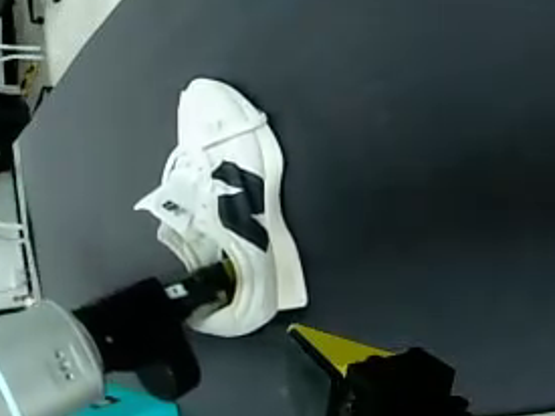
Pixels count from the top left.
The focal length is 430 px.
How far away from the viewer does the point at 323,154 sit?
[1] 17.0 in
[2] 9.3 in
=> [1]
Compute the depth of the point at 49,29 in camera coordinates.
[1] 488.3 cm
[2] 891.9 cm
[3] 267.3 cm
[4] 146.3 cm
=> [3]
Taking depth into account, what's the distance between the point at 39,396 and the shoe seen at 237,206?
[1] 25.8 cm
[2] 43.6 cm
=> [1]
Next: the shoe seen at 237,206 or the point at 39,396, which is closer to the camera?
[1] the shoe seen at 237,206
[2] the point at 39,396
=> [2]
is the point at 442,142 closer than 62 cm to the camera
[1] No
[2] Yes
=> [2]
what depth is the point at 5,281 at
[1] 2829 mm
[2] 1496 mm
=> [1]
